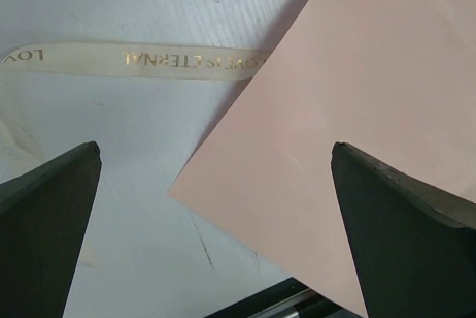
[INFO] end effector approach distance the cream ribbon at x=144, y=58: 134 millimeters
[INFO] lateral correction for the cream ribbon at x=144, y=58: left
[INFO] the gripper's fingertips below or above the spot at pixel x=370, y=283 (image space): above
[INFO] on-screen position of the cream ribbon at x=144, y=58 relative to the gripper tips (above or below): above
